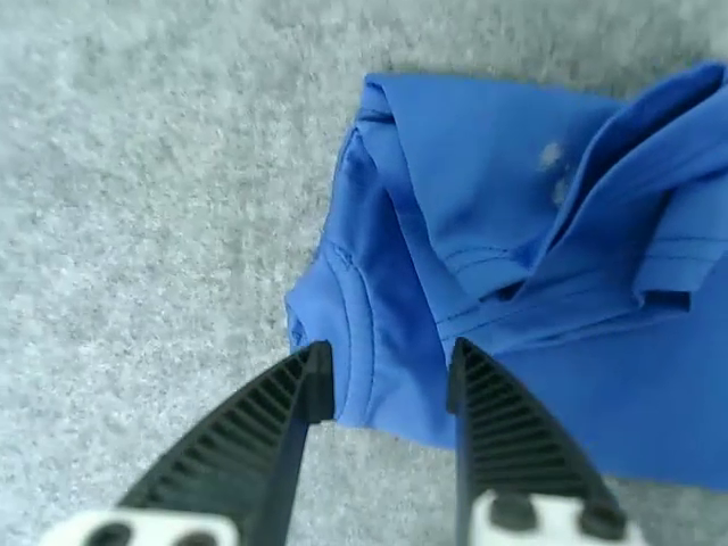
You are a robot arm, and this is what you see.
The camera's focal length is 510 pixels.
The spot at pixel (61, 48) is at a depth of 19 centimetres.
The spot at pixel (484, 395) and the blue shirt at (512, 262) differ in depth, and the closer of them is the spot at pixel (484, 395).
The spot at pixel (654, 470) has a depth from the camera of 19 centimetres.
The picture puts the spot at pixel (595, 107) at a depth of 17 centimetres.
